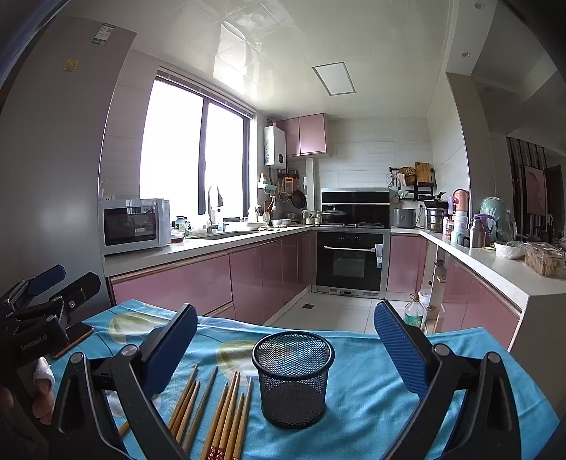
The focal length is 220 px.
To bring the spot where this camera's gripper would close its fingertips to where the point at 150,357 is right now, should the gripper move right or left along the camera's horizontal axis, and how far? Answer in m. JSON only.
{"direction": "left", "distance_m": 0.051}

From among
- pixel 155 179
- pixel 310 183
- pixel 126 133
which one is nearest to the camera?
pixel 126 133

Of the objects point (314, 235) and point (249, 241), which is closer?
point (249, 241)

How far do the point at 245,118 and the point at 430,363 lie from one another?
283.5 cm

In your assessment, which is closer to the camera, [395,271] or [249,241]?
[249,241]

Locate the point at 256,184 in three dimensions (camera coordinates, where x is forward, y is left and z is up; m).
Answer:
(2.484, 0.323, 0.719)

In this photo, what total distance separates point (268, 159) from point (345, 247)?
1406 mm

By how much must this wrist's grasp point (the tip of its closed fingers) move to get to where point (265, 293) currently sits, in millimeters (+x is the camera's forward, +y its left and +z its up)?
(1533, 151, -337)

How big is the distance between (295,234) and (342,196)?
965 millimetres

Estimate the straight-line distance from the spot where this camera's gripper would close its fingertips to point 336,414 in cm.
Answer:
20.2

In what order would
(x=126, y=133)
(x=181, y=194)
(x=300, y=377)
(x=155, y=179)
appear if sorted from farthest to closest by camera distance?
(x=181, y=194) → (x=155, y=179) → (x=126, y=133) → (x=300, y=377)

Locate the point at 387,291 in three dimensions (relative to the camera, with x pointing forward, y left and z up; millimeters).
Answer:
(2177, -1136, -511)

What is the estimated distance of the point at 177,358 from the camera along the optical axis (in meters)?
0.08

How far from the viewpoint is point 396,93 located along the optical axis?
1705 millimetres

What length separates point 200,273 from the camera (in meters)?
1.05

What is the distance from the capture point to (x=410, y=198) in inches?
92.93

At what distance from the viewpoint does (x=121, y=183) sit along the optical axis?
1.06 meters

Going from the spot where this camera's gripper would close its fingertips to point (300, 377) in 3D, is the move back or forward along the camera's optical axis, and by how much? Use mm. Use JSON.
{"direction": "forward", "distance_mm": 44}

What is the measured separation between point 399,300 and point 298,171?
2.17 m

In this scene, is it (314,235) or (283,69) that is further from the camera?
(314,235)

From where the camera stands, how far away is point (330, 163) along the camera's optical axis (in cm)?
280.2

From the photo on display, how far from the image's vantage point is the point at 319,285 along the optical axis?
252.5cm

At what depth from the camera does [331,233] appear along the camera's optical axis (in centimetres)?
237.2

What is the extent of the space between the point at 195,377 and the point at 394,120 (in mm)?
3215

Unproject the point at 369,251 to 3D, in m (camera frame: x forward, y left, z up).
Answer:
(2.211, -0.913, -0.071)

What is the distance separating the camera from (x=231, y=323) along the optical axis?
1.440 ft

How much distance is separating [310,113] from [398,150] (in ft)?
4.14
